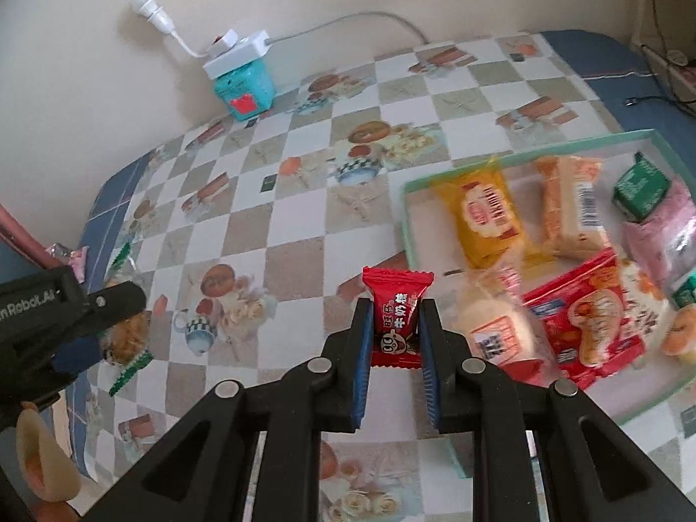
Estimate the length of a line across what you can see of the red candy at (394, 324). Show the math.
Real size ≈ 4.0 cm
Endpoints: (391, 367), (398, 269)
Size in the image = √((398 − 391)² + (367 − 269)²) = 98 px
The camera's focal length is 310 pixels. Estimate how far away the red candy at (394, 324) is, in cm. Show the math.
Distance = focal length × real size ÷ size in the image = 310 × 4.0 ÷ 98 = 12.7 cm
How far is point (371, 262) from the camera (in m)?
0.260
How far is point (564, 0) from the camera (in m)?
0.369
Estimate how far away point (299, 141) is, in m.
0.377
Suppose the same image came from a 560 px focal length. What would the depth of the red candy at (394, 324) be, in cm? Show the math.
Distance = focal length × real size ÷ size in the image = 560 × 4.0 ÷ 98 = 22.9 cm
